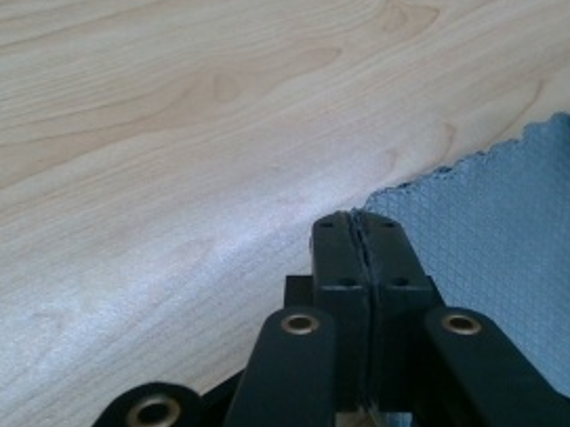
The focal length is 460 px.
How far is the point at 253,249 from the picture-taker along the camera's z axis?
0.518 feet

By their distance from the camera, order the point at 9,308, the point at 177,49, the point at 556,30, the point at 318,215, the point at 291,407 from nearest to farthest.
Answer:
the point at 291,407 < the point at 9,308 < the point at 318,215 < the point at 177,49 < the point at 556,30

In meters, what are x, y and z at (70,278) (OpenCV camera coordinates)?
(-0.067, 0.020, 0.145)

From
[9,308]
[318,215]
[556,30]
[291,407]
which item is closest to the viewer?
[291,407]

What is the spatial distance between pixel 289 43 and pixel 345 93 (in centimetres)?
3.6

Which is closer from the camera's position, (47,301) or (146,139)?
(47,301)

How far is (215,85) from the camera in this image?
189 mm

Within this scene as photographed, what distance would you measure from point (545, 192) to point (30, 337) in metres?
0.17

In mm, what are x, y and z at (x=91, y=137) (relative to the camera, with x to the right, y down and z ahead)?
(-70, -27, 170)

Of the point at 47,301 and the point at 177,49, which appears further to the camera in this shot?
the point at 177,49

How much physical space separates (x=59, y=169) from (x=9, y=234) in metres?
0.03

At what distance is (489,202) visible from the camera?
14.2 cm

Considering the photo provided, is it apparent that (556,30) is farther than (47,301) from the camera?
Yes

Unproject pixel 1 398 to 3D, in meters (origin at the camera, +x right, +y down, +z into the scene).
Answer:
(-0.077, 0.051, 0.126)

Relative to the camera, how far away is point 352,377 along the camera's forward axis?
0.254 feet

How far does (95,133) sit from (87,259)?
0.05 metres

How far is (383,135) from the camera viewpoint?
0.624 ft

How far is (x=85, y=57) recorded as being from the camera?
7.34 inches

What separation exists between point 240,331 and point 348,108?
0.10 m

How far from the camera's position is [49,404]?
127 mm

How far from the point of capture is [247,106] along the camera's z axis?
0.19 m

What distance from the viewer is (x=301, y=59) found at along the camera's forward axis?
0.20 meters

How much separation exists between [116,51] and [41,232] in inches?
3.27
